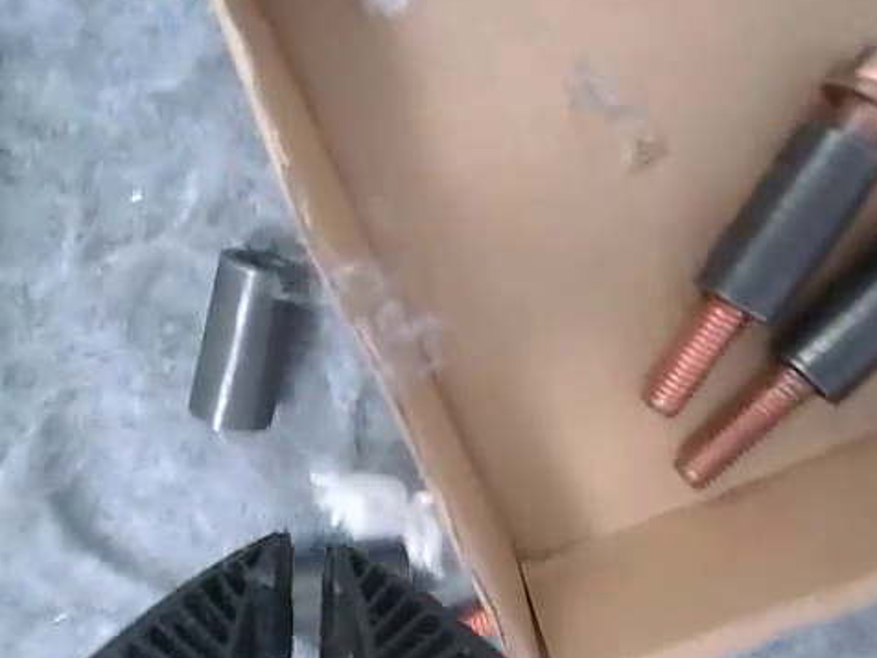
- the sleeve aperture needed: 1.9 centimeters.
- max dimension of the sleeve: 3.7 centimeters.
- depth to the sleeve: 16.5 centimeters.
